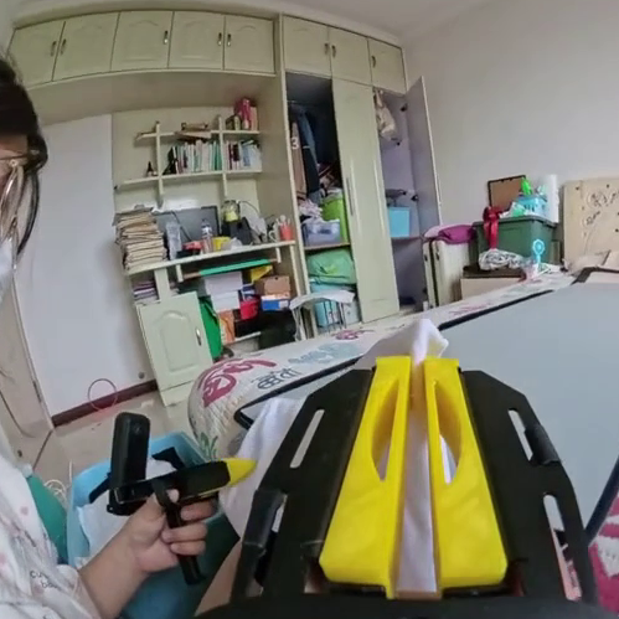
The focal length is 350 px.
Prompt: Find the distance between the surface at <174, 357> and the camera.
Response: 325.0 cm.

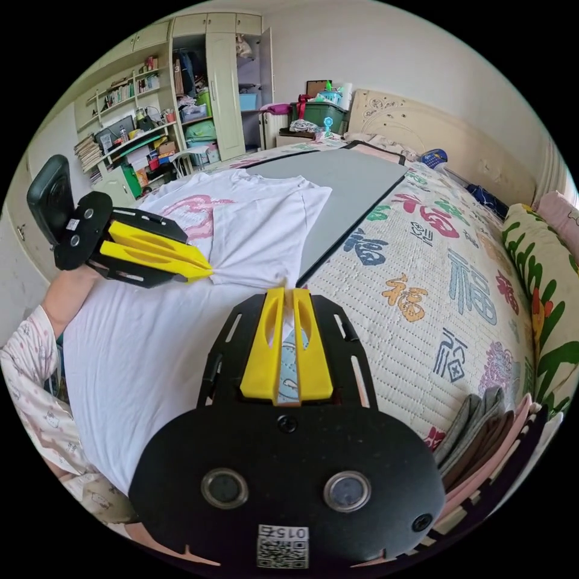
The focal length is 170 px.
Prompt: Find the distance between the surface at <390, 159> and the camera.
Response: 110.2 cm.

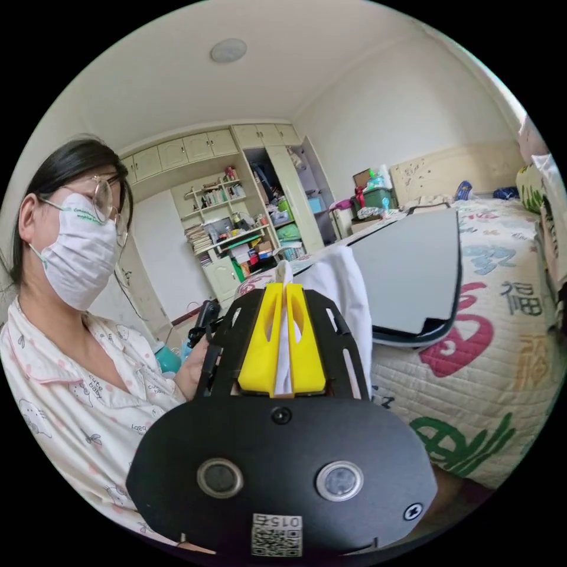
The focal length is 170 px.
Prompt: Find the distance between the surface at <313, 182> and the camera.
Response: 403.8 cm.

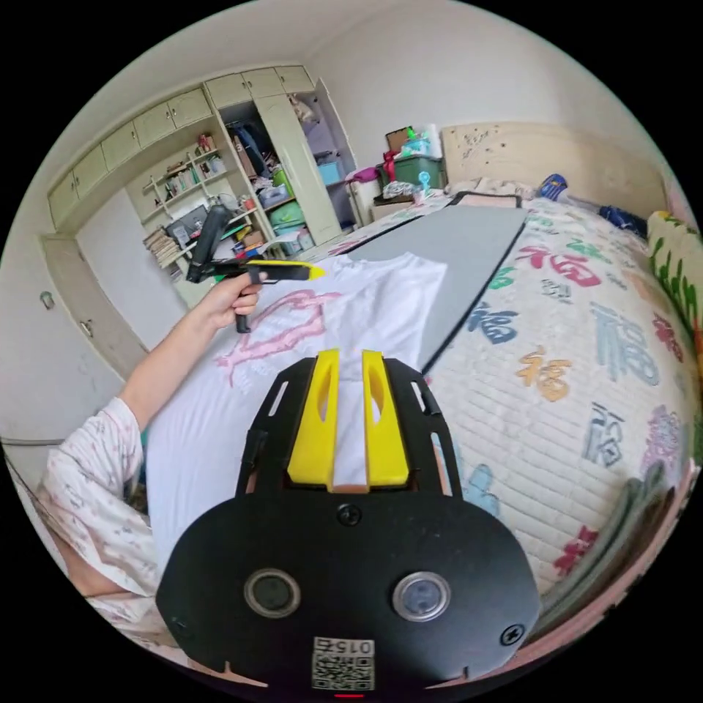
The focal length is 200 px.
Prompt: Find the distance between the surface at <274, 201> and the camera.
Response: 261.1 cm.

